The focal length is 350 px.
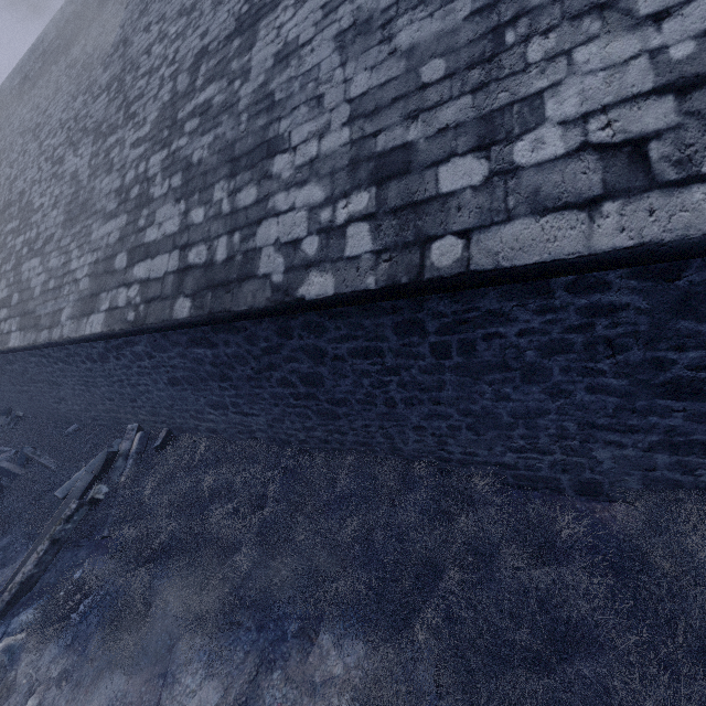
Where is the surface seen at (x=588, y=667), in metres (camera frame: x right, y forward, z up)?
(1.68, 2.52, -2.25)

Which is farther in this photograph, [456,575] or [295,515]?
[295,515]

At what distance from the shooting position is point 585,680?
239 cm

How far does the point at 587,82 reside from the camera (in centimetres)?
227

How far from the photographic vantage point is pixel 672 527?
307cm

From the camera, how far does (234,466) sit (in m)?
5.84

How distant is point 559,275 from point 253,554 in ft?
14.2

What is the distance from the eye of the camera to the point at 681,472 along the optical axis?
3059mm

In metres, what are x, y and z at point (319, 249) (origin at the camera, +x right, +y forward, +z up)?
(-0.31, 3.25, 0.95)

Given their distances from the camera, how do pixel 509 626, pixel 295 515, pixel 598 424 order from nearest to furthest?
pixel 509 626, pixel 598 424, pixel 295 515

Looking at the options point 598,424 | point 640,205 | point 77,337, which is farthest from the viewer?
point 77,337

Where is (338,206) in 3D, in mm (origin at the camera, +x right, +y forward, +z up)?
(-136, 3213, 1330)

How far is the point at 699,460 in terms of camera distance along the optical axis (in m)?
2.91

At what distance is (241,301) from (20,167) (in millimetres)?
10453

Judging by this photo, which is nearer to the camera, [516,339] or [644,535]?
[516,339]

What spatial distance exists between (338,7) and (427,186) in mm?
2494

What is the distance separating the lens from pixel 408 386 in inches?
146

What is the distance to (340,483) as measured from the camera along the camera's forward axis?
465cm

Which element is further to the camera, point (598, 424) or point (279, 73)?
point (279, 73)

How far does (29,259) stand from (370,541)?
9.00 m

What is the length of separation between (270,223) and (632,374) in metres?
3.47

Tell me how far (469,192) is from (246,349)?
3068mm

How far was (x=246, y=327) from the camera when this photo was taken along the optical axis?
163 inches
